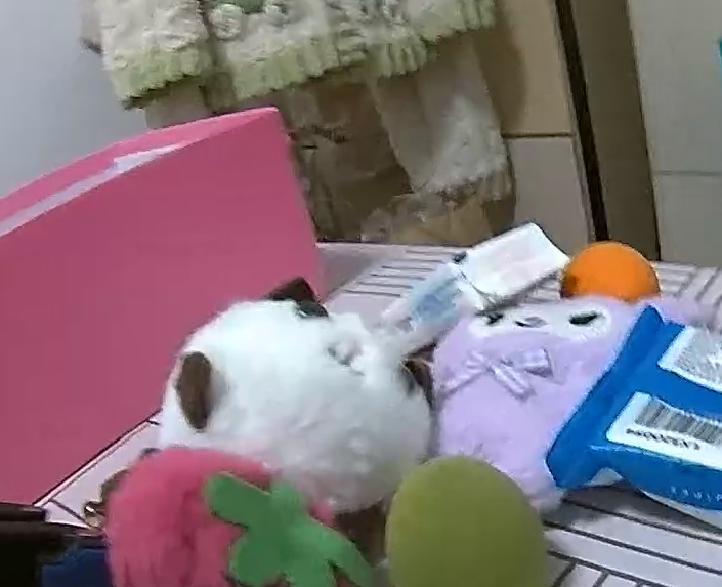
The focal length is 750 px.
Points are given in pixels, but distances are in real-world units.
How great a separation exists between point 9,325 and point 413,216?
0.97 metres

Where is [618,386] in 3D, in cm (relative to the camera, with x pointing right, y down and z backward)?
(7.3, 2.6, -20.9)

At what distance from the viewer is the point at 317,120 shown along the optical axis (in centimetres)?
145.5

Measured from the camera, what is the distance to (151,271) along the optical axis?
34.9cm

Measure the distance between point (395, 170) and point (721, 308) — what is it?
47.77 inches

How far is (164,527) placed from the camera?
156 millimetres

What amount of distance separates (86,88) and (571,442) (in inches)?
59.94

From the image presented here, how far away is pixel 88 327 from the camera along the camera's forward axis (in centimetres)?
32.8

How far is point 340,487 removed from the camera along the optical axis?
195mm

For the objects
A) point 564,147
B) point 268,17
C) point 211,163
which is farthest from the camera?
point 564,147

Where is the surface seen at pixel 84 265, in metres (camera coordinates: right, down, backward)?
(-0.122, -0.017, -0.325)

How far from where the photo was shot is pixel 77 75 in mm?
1475

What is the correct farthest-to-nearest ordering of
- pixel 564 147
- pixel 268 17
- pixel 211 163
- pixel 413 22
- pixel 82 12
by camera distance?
pixel 82 12
pixel 564 147
pixel 413 22
pixel 268 17
pixel 211 163

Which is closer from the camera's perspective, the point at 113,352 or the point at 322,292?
the point at 113,352

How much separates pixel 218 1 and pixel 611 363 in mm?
889

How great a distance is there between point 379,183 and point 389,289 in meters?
1.11

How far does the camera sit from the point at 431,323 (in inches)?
11.30

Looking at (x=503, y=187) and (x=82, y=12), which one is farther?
(x=82, y=12)

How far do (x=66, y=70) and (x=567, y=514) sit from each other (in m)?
1.52

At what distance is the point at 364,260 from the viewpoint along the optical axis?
1.554ft

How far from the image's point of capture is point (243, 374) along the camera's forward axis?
194 millimetres

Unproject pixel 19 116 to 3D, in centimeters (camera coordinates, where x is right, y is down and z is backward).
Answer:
(-69.0, -38.6, -141.2)

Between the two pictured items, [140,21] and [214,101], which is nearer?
[140,21]
